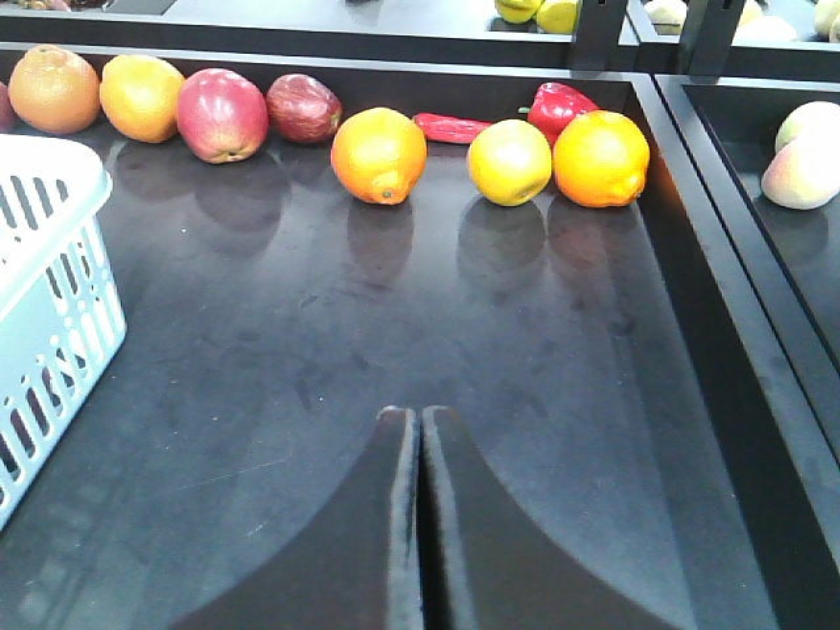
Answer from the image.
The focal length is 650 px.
The dark red apple near (x=305, y=110) is roughly 81 mm across.
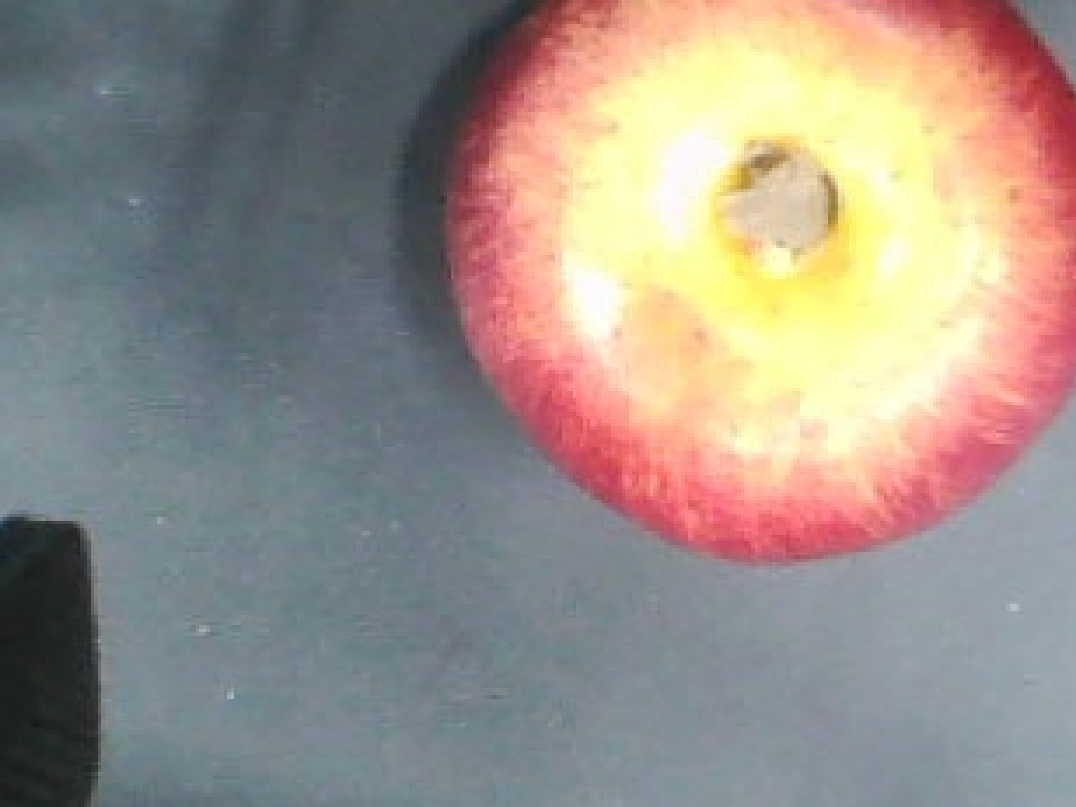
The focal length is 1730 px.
The apple near (x=780, y=211) is roughly 76 mm across.
